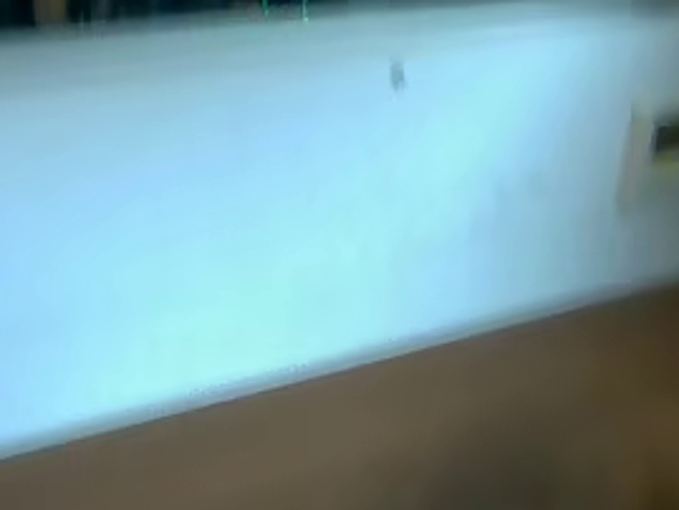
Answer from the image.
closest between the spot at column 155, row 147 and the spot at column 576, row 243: The spot at column 155, row 147
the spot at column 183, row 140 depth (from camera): 76 cm
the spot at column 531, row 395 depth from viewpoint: 90 cm
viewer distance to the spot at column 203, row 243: 81 cm
